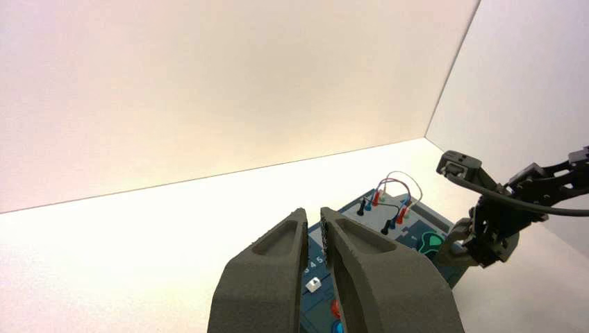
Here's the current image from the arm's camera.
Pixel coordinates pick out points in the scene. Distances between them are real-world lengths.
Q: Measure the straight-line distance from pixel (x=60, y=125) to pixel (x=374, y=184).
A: Roughly 671 millimeters in a straight line.
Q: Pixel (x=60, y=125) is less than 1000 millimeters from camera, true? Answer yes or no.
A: yes
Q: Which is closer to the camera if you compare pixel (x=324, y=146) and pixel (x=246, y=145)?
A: Should be pixel (x=246, y=145).
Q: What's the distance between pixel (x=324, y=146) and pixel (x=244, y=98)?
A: I get 277 millimeters.
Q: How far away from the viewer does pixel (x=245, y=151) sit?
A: Around 715 millimeters.
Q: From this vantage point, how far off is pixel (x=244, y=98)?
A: Roughly 629 millimeters from the viewpoint.
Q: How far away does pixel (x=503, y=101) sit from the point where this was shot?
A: Depth: 739 millimeters.
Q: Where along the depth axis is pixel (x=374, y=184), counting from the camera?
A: Approximately 769 millimeters.
